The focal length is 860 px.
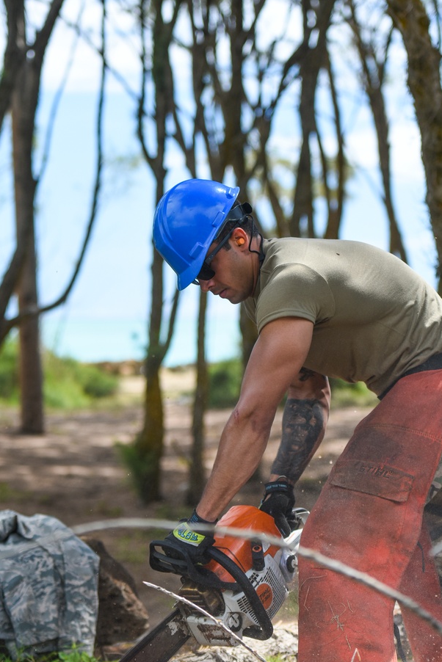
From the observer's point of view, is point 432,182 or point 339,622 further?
point 432,182

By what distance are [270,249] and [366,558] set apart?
3.64 ft

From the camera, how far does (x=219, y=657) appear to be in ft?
11.1

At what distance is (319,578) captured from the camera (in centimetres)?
287

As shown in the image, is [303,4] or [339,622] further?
[303,4]

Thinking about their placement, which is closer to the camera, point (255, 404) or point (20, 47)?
point (255, 404)

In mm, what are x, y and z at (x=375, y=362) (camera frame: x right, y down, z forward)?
(560, 113, 3115)

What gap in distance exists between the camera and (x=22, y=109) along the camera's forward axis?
1023 centimetres

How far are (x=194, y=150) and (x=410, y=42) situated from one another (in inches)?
140

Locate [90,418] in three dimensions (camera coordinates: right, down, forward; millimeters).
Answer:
(-2121, 1426, 13974)

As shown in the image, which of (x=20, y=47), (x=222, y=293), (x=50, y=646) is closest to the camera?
(x=222, y=293)

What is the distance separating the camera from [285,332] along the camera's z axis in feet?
8.94

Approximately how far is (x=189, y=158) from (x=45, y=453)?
448cm

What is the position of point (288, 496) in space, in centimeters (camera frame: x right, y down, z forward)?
(25, 62, 321)

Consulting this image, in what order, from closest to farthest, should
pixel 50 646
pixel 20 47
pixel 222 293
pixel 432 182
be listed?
pixel 222 293, pixel 50 646, pixel 432 182, pixel 20 47

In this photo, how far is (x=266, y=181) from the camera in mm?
8508

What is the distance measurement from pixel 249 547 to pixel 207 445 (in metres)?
7.82

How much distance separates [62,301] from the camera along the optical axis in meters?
7.18

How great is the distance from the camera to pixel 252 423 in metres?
2.68

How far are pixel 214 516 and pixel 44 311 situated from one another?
4.80 meters

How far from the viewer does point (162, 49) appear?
750 centimetres

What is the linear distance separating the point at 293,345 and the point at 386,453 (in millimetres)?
572

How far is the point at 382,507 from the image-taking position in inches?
115
